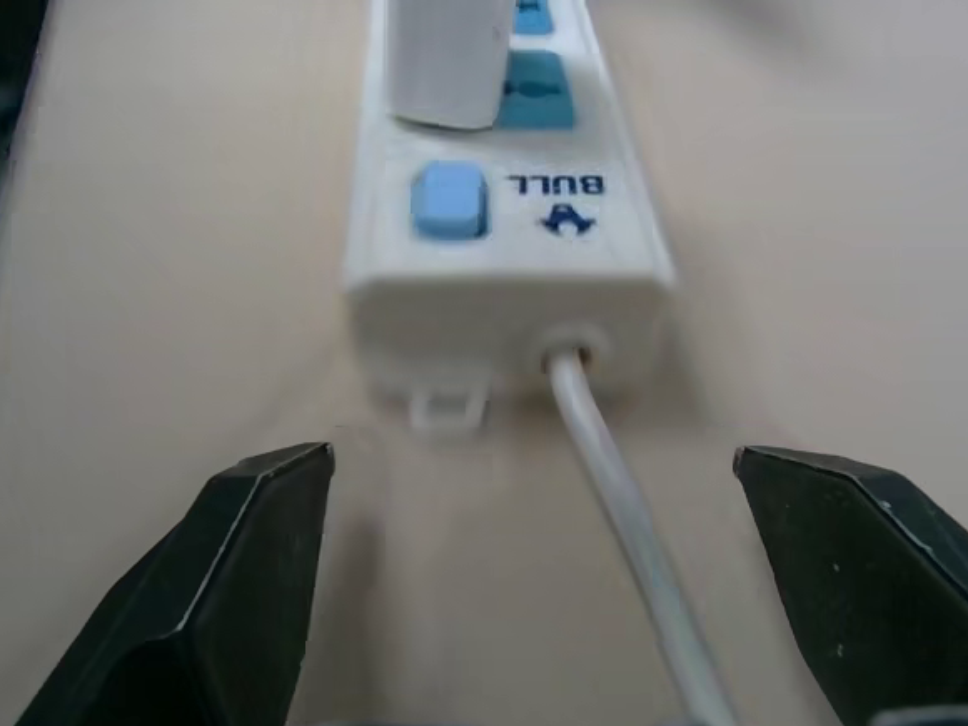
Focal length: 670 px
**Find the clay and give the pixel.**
I can't see the clay here.

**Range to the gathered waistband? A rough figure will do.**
I can't tell, because I don't see any gathered waistband.

